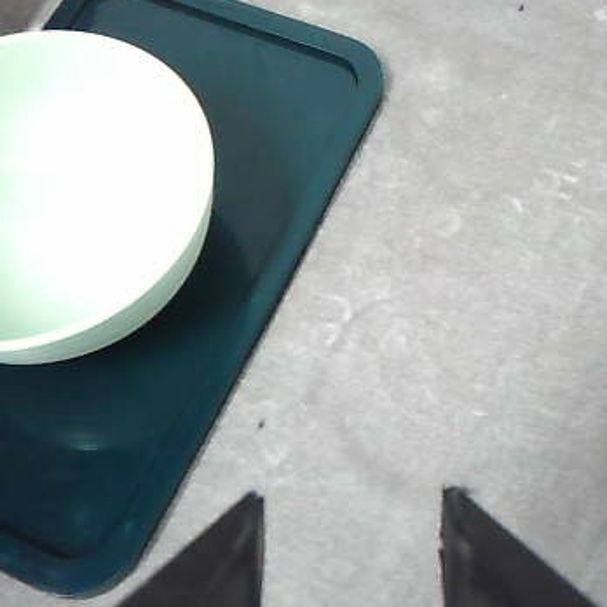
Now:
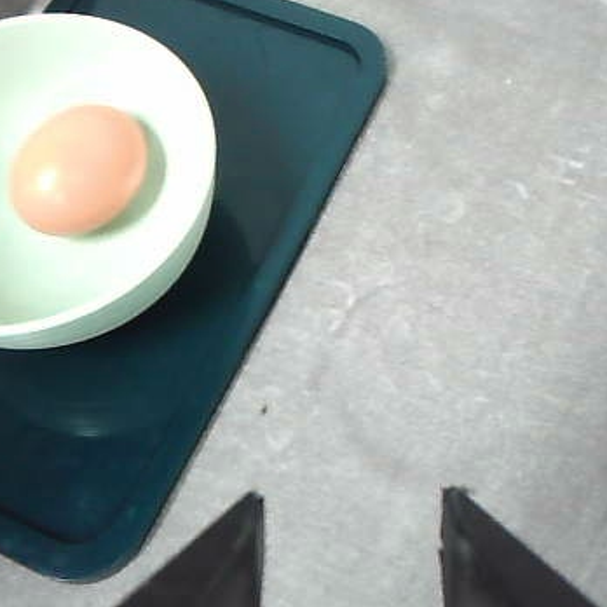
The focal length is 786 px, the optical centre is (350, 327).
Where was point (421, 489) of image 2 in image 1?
[418, 502]
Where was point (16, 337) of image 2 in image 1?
[15, 352]
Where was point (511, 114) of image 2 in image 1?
[507, 129]
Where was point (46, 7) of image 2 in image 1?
[45, 23]
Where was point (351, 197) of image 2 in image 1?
[348, 212]
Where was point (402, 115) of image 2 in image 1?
[398, 130]
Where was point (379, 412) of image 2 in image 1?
[376, 426]
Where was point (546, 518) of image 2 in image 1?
[543, 532]
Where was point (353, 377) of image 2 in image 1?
[350, 391]
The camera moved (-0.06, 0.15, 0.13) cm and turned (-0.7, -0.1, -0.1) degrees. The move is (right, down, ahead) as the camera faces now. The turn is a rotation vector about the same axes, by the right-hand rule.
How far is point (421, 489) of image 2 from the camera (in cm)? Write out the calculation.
Match in image 1: (418, 502)
Lens distortion: small
With the camera's turn undone = (418, 502) rotated by (0.7, 0.1, 0.1) degrees = (419, 492)
Shift in y = 492 - 489 = 3 px, too small to triangulate
Depth ~ 29.2 cm
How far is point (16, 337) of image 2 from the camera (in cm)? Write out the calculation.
Match in image 1: (15, 352)
Lens distortion: small
With the camera's turn undone = (15, 352) rotated by (0.7, 0.1, 0.1) degrees = (17, 342)
Shift in y = 342 - 337 = 5 px, too small to triangulate
Depth ~ 25.5 cm
